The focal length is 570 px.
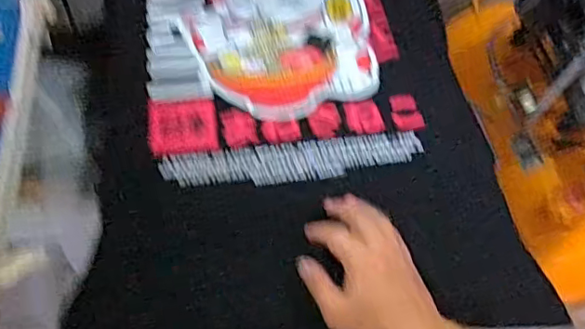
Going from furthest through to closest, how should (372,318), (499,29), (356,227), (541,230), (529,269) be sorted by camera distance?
1. (499,29)
2. (541,230)
3. (529,269)
4. (356,227)
5. (372,318)

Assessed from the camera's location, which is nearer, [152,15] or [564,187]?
[152,15]

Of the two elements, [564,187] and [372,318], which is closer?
[372,318]

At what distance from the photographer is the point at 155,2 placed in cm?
73.0

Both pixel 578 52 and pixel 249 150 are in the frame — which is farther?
pixel 578 52

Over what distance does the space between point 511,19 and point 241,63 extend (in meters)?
0.769

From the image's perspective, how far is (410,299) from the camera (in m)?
0.449

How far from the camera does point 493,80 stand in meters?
1.184

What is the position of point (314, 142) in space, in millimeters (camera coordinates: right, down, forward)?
(25, -23, 608)

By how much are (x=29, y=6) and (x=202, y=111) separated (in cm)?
19.3

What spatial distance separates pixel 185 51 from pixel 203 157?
0.157 meters

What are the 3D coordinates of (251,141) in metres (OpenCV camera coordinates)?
(-0.043, -0.024, 0.607)

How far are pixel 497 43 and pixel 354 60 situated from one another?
2.098ft

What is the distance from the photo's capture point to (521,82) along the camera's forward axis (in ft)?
3.799

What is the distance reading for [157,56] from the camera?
0.675 meters

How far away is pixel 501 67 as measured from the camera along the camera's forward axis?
3.878 feet

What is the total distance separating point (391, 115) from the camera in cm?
62.9

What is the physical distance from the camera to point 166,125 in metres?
0.615

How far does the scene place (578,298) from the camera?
1.208m

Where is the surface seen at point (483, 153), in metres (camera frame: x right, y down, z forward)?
(0.220, -0.012, 0.643)

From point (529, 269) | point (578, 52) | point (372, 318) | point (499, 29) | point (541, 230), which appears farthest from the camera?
point (499, 29)

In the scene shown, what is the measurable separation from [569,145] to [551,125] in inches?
2.17

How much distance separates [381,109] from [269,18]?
196mm
